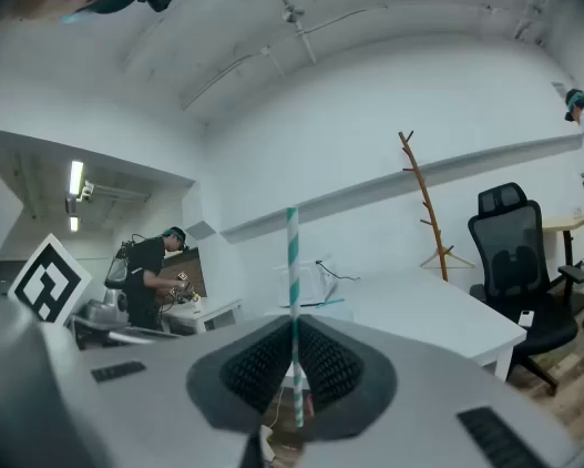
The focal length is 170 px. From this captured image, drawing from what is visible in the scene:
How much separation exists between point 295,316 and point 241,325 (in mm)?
35

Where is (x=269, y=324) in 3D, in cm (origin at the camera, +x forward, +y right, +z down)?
(9.0, -1.3, 5.3)

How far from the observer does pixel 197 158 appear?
1872mm

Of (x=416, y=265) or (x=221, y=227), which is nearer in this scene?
(x=416, y=265)

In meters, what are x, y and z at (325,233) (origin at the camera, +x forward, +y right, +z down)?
(1.483, 0.299, -0.005)

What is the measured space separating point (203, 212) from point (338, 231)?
1.434 metres

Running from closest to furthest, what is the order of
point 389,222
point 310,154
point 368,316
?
point 368,316
point 389,222
point 310,154

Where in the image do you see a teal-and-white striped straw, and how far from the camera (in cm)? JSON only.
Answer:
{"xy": [293, 256], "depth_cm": 10.0}

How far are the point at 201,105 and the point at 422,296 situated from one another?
2.902 m

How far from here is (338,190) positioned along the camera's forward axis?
1.314 meters

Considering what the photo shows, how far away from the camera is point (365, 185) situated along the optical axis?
1.306 metres

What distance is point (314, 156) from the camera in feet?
4.598

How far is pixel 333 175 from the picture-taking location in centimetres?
132.8

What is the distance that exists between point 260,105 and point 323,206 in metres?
1.435

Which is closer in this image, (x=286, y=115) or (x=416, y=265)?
(x=416, y=265)

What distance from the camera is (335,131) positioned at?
52.31 inches

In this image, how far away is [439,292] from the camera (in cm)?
56.3

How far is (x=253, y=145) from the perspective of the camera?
167.9cm
